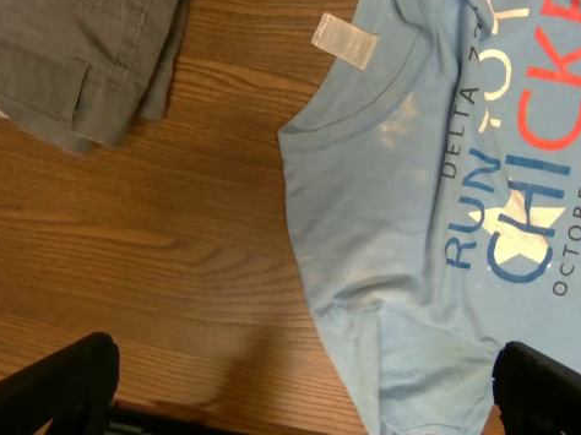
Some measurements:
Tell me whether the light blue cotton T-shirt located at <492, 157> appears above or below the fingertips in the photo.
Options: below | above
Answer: above
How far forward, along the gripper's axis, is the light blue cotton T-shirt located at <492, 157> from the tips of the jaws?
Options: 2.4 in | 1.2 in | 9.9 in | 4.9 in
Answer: 9.9 in
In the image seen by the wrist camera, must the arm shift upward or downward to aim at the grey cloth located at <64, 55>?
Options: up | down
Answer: up
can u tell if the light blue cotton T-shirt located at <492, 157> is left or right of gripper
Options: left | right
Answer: right
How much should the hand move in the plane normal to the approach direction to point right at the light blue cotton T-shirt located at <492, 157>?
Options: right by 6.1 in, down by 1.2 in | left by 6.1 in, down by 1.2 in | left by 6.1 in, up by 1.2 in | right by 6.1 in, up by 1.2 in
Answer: right by 6.1 in, down by 1.2 in
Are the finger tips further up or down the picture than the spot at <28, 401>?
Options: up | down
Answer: up
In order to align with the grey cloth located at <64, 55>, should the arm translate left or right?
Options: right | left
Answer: left
